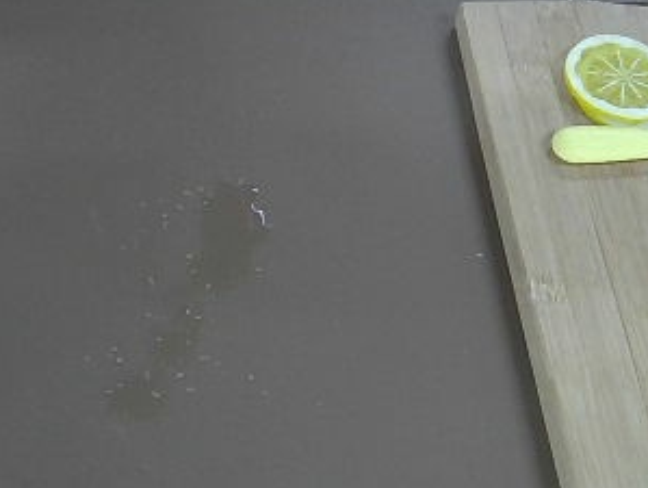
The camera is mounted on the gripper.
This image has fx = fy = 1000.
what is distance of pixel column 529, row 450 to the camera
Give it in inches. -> 17 in
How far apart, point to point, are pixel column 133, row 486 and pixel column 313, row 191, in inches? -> 7 in
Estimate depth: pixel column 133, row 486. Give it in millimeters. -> 412 mm
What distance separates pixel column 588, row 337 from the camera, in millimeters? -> 449 mm
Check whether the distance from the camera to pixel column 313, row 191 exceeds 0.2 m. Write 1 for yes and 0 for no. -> 1
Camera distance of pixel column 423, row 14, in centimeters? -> 57 cm
